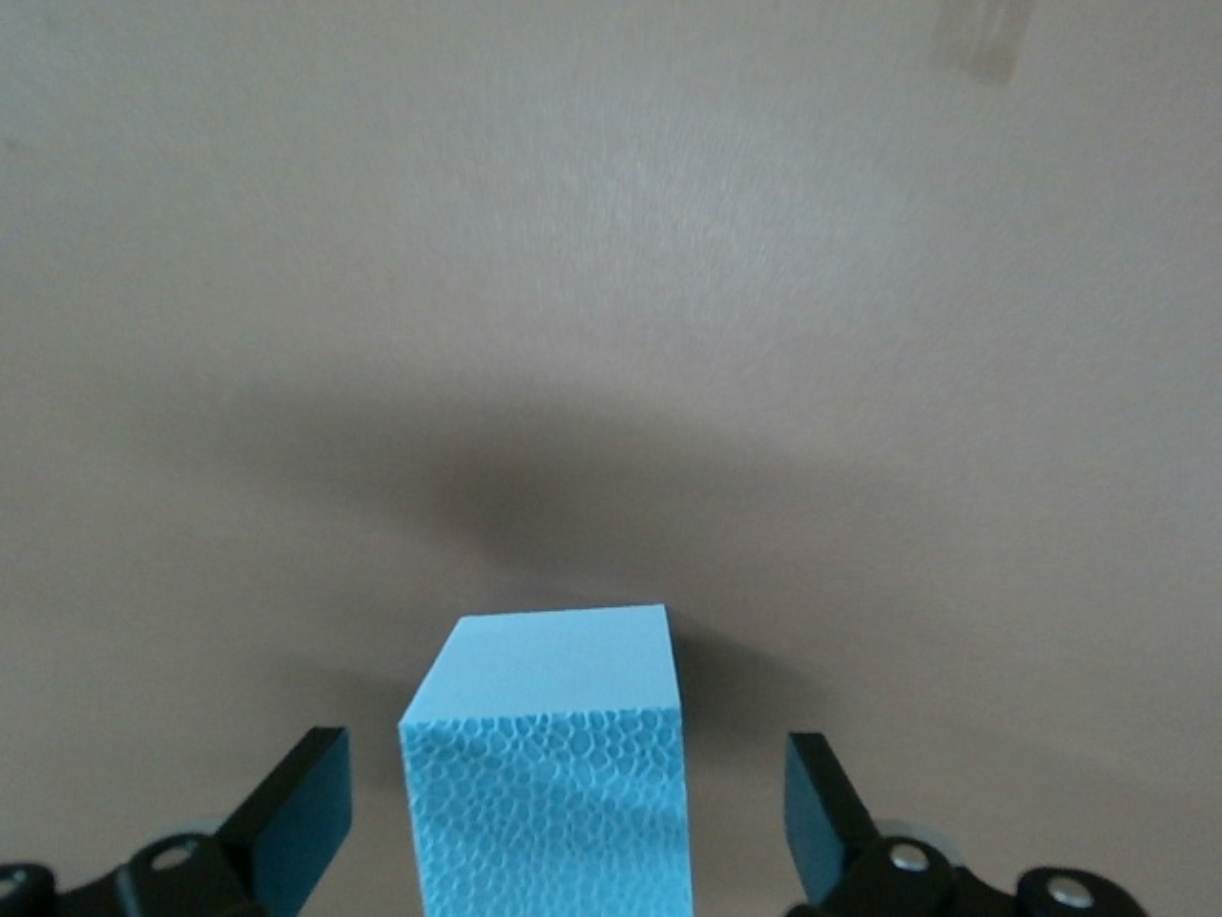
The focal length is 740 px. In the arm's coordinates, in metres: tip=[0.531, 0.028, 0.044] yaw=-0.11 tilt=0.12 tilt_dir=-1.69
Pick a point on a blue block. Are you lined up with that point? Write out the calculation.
Blue block: pixel (541, 730)
Where the gripper would land: (570, 746)
Offset right in the image ≈ -0.004 m
Offset up in the image ≈ 0.016 m
Image right, in the arm's axes = (cos(yaw), sin(yaw)) = (cos(-0.11), sin(-0.11)) = (0.994, -0.110)
Image up, in the arm's axes = (-sin(yaw), cos(yaw)) = (0.110, 0.994)
Move = offset right * image right + offset up * image up = -0.004 * (0.994, -0.110) + 0.016 * (0.110, 0.994) = (-0.002, 0.016) m
Target = tip + move = (0.531, 0.028) + (-0.002, 0.016) = (0.529, 0.044) m
Distance to move = sqrt((-0.002)^2 + 0.016^2) = 0.016 m
Lined up (within 0.02 m)? 0.016 < 0.02, so yes
